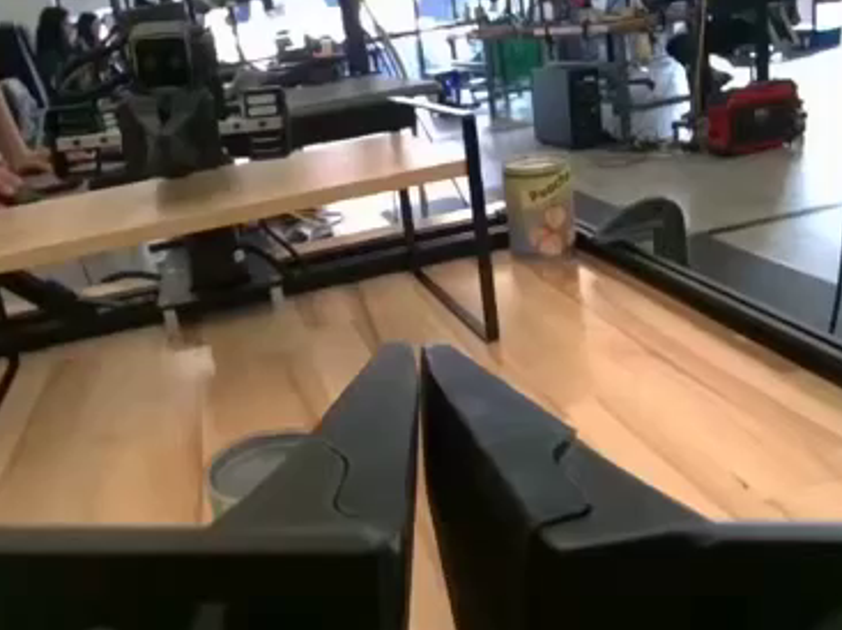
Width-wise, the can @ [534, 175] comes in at 6 cm.
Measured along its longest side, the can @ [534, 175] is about 10 cm.
